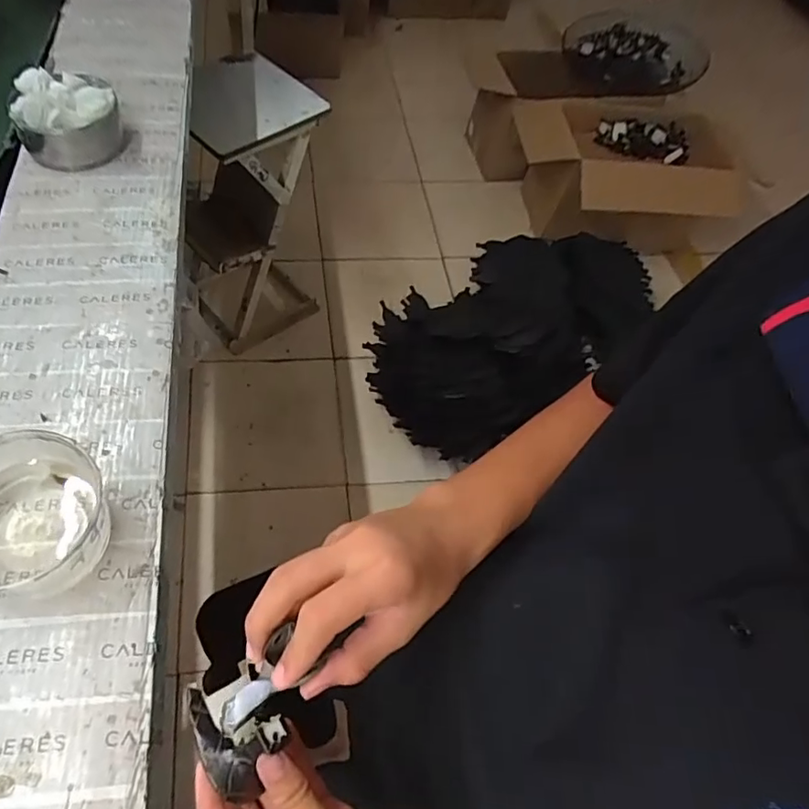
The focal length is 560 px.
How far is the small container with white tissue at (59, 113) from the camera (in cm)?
67.0
